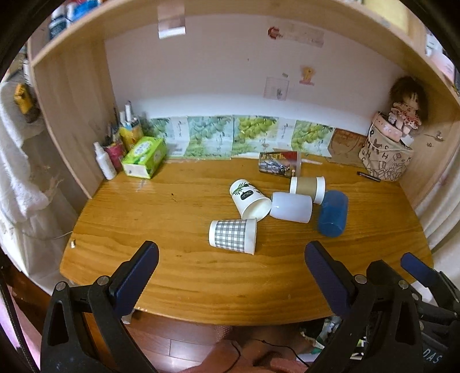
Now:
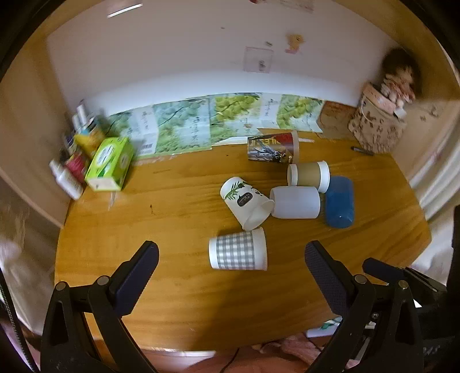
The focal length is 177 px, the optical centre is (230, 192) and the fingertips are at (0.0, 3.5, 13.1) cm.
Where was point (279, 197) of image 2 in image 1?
[277, 199]
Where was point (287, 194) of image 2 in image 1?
[284, 198]
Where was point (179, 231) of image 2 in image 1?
[190, 216]
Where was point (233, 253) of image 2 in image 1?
[228, 232]
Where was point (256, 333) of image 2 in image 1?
[237, 314]
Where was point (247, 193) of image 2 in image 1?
[249, 191]
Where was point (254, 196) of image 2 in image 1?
[254, 193]
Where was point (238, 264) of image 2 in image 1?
[231, 246]
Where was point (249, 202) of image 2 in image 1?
[249, 197]
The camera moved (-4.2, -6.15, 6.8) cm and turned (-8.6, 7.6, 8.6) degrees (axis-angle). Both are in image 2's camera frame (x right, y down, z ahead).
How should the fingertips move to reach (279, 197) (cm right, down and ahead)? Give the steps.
Match in image 1: (277, 199)
Lens distortion: small
Corrected for the turn = (277, 199) rotated by (8.6, -7.6, -8.6) degrees = (251, 167)
Disparity in y = 167 - 197 = -30 px
Pixels from centre = 167 - 192 = -25 px
Depth = (focal length * move down - pixels from centre * move ahead) / disparity = (177 * (-6.15) - (-25) * 6.8) / (-30) = (-1088.55 - (-170)) / (-30) = -918.55 / (-30) = 30.6 cm
Right of the camera: about 8.7 cm
Down from the camera: about 0.9 cm
Offset = (right, down, depth) - fingertips = (8.7, 0.9, 30.6) - (0.0, 3.5, 13.1) = (8.7, -2.6, 17.5) cm
Between the fingers? no
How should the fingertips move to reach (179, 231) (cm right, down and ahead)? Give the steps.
Match in image 1: (190, 216)
Lens distortion: small
Corrected for the turn = (190, 216) rotated by (8.6, -7.6, -8.6) degrees = (167, 197)
Disparity in y = 197 - 231 = -34 px
Pixels from centre = 197 - 192 = 5 px
Depth = (focal length * move down - pixels from centre * move ahead) / disparity = (177 * (-6.15) - 5 * 6.8) / (-34) = (-1088.55 - 34) / (-34) = -1122.55 / (-34) = 33.0 cm
Right of the camera: about -9.9 cm
Down from the camera: about 7.6 cm
Offset = (right, down, depth) - fingertips = (-9.9, 7.6, 33.0) - (0.0, 3.5, 13.1) = (-9.9, 4.1, 19.9) cm
Between the fingers? no
